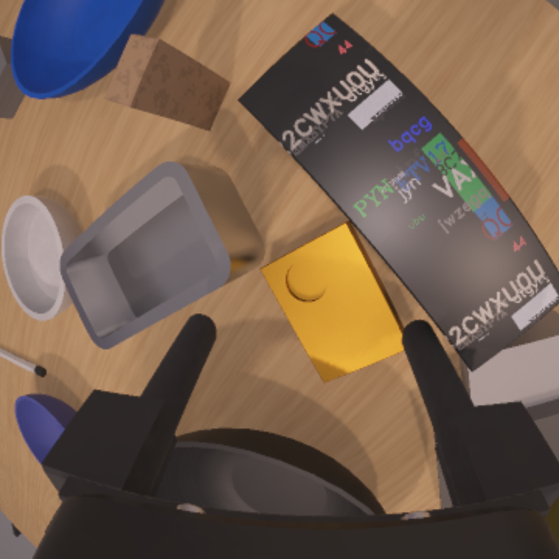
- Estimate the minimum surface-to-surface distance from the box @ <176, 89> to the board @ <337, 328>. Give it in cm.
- 7.2 cm.
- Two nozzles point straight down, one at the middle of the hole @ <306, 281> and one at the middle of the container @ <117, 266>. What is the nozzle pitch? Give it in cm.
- 7.6 cm.
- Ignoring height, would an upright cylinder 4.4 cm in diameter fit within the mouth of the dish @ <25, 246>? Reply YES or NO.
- YES.
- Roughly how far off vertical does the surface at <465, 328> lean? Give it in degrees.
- 90°.
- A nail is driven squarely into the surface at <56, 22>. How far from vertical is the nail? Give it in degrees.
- 44°.
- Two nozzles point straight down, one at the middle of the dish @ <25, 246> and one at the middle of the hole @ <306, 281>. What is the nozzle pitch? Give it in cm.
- 18.0 cm.
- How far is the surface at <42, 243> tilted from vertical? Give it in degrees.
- 90°.
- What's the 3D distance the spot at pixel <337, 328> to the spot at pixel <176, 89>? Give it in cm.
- 12.1 cm.
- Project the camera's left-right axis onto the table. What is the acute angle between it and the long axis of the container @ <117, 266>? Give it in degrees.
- 29°.
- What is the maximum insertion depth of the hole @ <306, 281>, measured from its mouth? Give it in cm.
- 0.3 cm.
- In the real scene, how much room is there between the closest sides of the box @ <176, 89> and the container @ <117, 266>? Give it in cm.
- 1.8 cm.
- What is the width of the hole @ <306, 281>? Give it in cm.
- 1.8 cm.
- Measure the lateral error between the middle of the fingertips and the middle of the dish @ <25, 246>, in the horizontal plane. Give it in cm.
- 18.8 cm.
